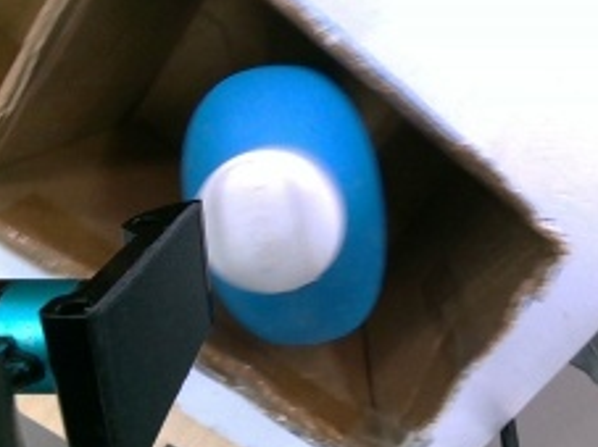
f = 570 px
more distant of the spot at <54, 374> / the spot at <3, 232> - The spot at <3, 232>
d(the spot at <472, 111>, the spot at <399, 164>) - 50 millimeters
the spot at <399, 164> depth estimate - 316 millimeters
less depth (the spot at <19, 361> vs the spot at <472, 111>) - The spot at <19, 361>
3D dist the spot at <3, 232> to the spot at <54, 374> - 102 millimeters
